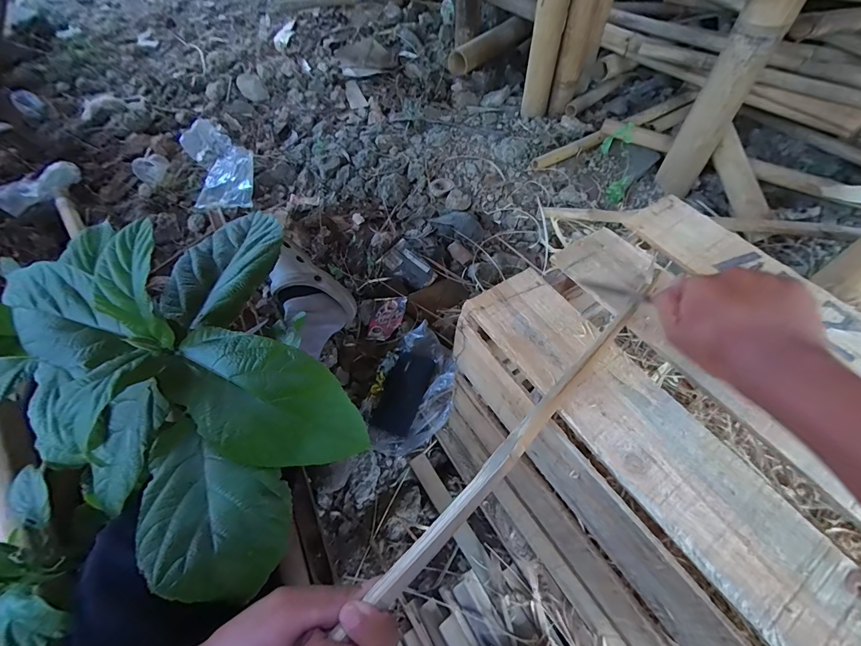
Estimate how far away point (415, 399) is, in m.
0.70
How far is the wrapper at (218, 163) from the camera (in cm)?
108.1
